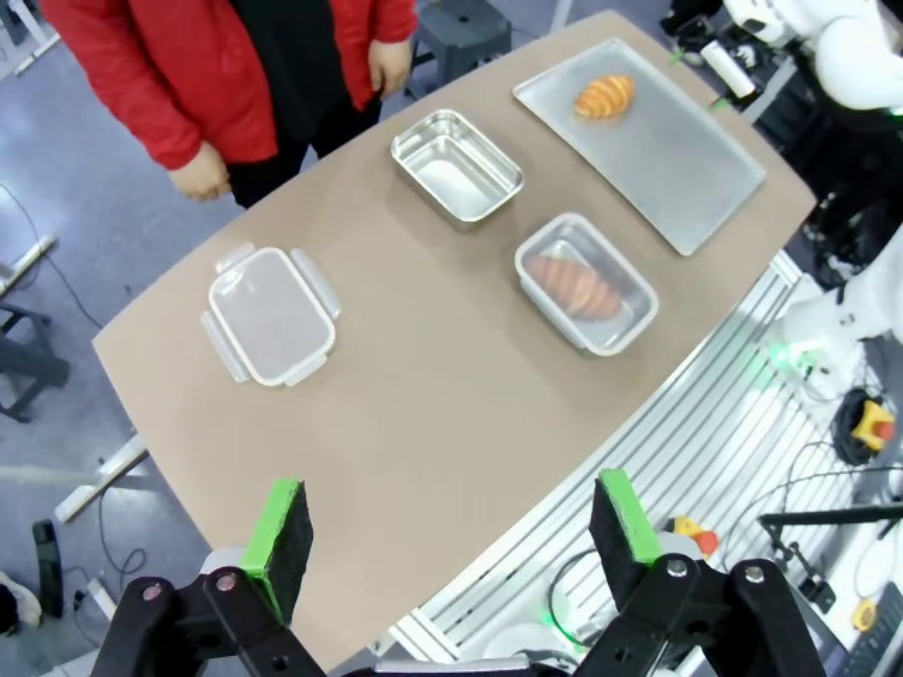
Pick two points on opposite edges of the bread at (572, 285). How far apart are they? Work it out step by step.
Actual size ≈ 14.0 cm
Edge pixels: (537, 255), (611, 318)
Size in pixels = sqrt((611 - 537)^2 + (318 - 255)^2) = 97 px
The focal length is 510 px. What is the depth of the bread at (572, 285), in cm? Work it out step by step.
Distance from the camera = focal length * actual size / size in pixels = 510 * 14.0 / 97 = 73.6 cm
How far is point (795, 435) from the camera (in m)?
0.827
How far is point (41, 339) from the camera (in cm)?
142.0
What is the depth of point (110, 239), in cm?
160.5
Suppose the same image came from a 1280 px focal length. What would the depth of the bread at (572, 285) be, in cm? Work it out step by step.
Distance from the camera = focal length * actual size / size in pixels = 1280 * 14.0 / 97 = 184.7 cm
